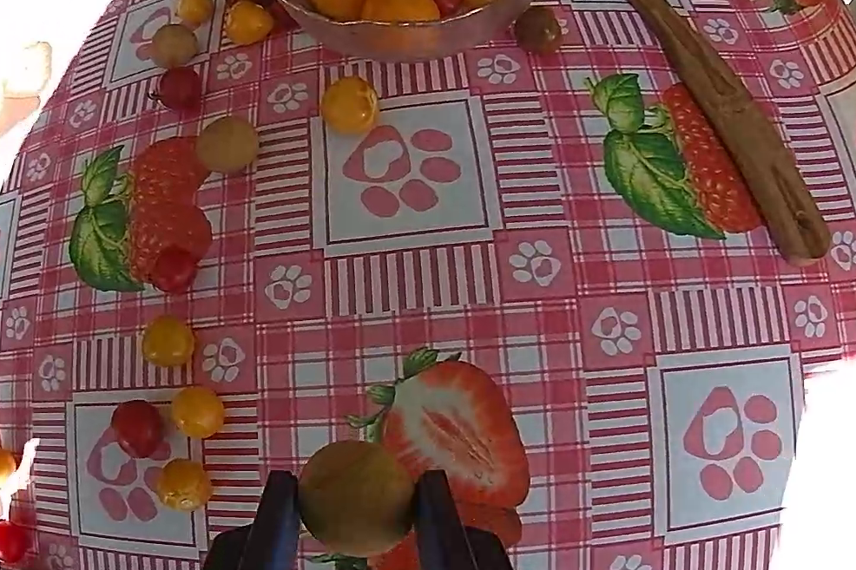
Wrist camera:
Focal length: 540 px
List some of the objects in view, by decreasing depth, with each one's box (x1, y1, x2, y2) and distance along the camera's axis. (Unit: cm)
- small red tomato: [149, 67, 202, 110]; 22.6 cm
- small red tomato: [150, 246, 198, 293]; 21.4 cm
- small yellow tomato: [142, 315, 194, 368]; 20.7 cm
- small red tomato: [110, 399, 164, 458]; 20.4 cm
- small yellow tomato: [320, 75, 379, 137]; 20.2 cm
- small yellow tomato: [171, 385, 225, 439]; 20.2 cm
- small yellow tomato: [155, 458, 212, 512]; 19.7 cm

